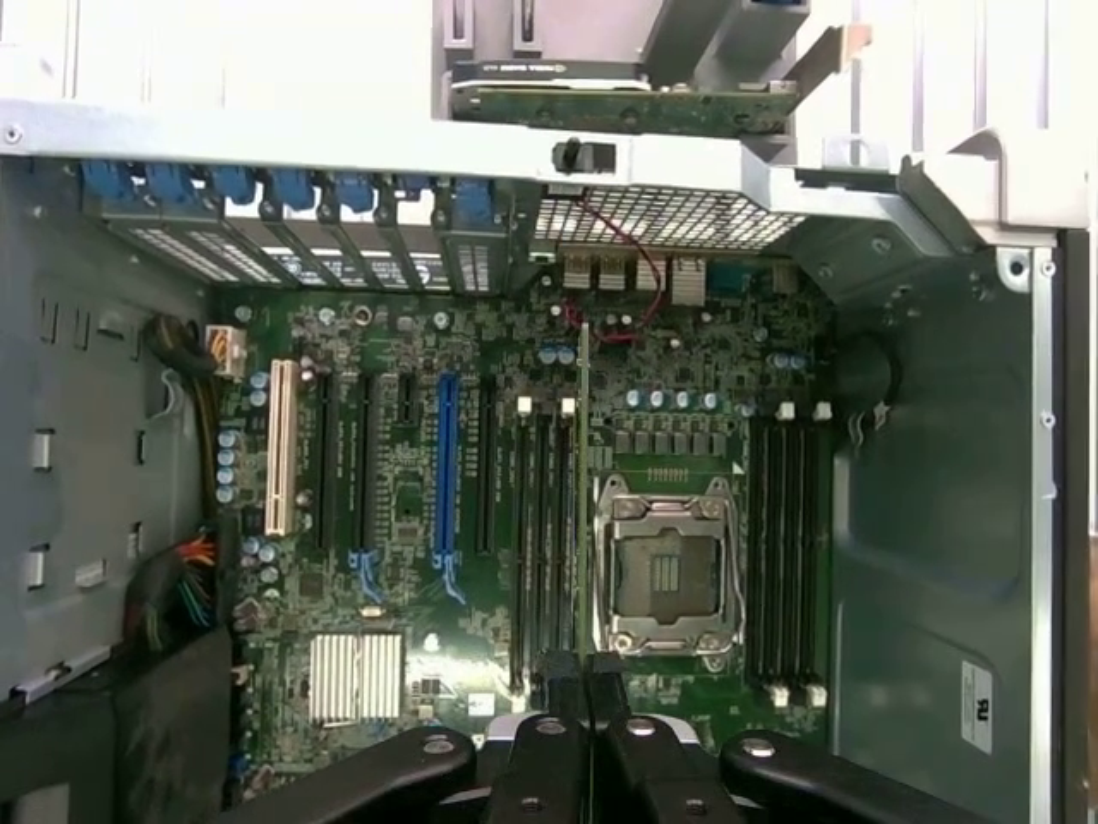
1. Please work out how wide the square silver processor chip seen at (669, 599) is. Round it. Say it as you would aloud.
eight centimetres
